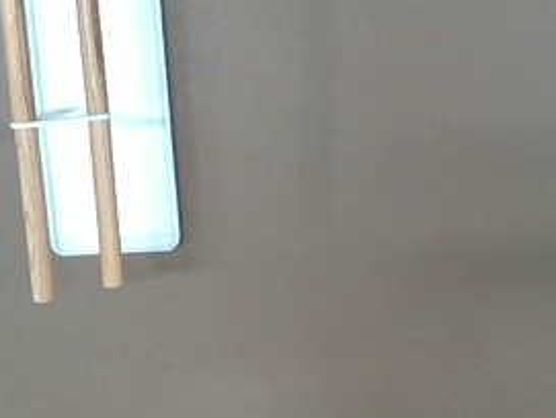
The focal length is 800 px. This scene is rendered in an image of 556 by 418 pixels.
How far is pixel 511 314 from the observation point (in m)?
0.656

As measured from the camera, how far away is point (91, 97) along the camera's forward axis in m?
0.570

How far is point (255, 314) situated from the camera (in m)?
0.667

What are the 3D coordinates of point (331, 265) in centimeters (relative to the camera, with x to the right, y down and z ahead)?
(4.4, 4.6, 65.7)

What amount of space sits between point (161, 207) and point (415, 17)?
254 millimetres

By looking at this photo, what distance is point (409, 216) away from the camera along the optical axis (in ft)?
2.122

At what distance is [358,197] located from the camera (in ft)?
2.120

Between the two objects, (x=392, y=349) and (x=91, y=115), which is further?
(x=392, y=349)

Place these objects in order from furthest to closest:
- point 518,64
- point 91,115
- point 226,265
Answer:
point 226,265
point 518,64
point 91,115

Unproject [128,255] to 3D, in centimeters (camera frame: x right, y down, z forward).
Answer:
(-12.4, 3.8, 66.6)

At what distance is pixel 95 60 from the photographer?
549mm

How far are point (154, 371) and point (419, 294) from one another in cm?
23.2

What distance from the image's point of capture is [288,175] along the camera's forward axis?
0.646 metres

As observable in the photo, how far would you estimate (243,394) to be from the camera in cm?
68.0

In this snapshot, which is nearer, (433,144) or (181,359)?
(433,144)

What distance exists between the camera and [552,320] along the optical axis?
2.148 feet

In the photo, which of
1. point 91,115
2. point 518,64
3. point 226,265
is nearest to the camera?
point 91,115

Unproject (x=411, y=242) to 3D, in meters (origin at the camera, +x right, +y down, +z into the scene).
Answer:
(0.110, 0.028, 0.650)

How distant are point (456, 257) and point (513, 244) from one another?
4.8 cm

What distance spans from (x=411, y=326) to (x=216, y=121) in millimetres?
233

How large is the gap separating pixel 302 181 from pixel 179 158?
0.333 ft

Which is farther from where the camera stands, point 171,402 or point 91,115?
point 171,402

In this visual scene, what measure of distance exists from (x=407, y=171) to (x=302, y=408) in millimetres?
220
